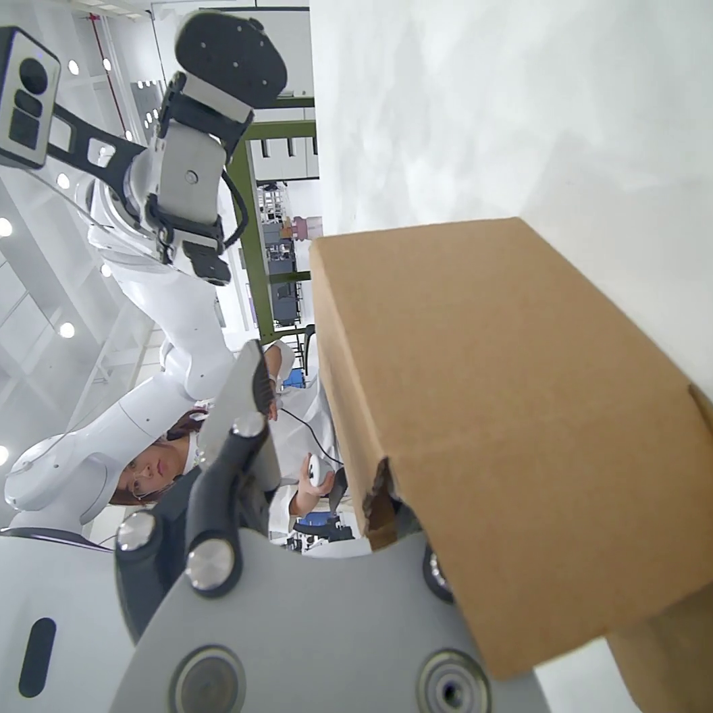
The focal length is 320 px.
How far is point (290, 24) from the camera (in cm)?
110.4
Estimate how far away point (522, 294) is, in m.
0.09
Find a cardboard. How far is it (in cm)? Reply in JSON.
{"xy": [558, 464], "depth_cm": 5.7}
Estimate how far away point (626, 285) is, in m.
0.08
